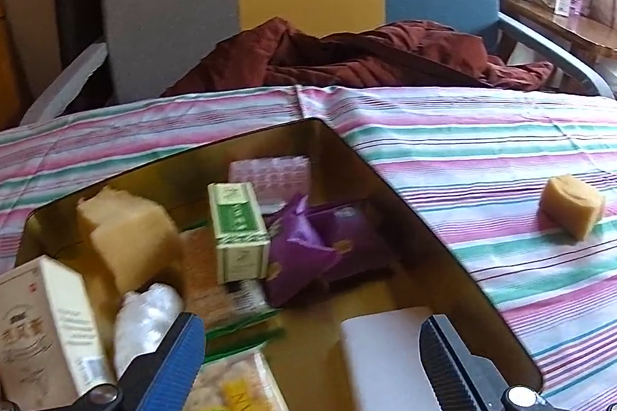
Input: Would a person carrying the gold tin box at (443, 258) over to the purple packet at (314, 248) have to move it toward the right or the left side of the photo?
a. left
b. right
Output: a.
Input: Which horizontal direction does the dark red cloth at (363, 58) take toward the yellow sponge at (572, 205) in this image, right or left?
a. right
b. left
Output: a.
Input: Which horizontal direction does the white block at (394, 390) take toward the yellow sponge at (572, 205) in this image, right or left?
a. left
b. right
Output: b.
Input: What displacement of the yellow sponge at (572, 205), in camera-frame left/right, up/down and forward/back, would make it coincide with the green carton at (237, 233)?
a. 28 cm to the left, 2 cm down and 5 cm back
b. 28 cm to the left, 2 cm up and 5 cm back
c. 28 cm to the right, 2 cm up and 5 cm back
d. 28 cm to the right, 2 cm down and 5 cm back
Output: a.
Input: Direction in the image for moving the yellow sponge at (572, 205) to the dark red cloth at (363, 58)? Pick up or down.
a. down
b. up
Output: b.
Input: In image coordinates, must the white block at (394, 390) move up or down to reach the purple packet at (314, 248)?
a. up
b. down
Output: a.
